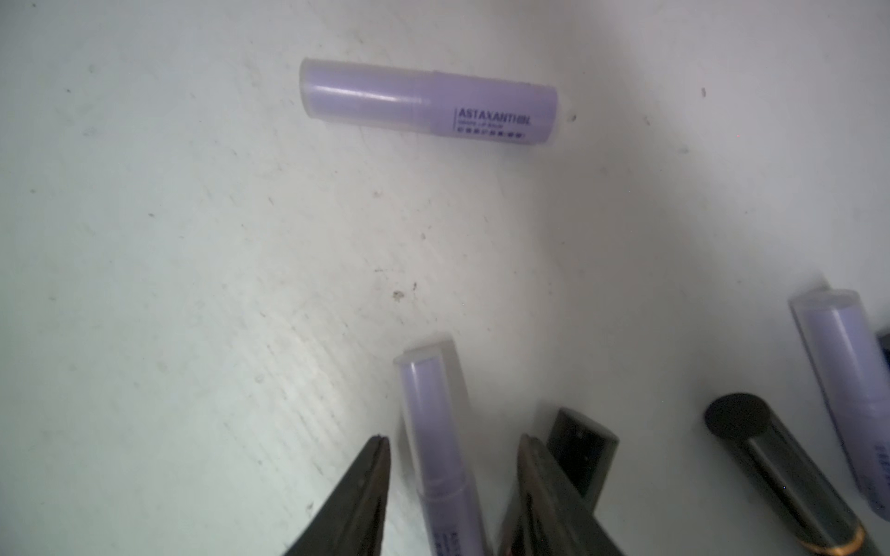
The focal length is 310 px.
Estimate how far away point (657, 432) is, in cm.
11.8
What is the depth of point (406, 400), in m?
0.10
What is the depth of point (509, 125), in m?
0.10
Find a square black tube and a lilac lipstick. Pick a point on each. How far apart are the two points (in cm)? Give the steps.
Square black tube: at (585, 447), depth ~ 9.9 cm
Lilac lipstick: at (438, 433), depth ~ 9.9 cm
Offset in the image plane ~ 4.7 cm
Depth offset = 9.9 - 9.9 = 0.0 cm
Distance = sqrt(offset in the image plane**2 + depth offset**2) = sqrt(4.7**2 + 0.0**2) = 4.7 cm
